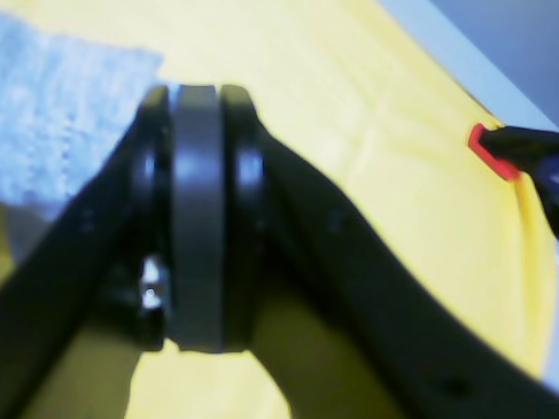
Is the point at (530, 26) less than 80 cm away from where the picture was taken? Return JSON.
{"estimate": true}
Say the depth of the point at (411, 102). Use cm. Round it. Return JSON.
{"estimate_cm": 55}
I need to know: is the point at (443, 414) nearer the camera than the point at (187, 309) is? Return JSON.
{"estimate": true}
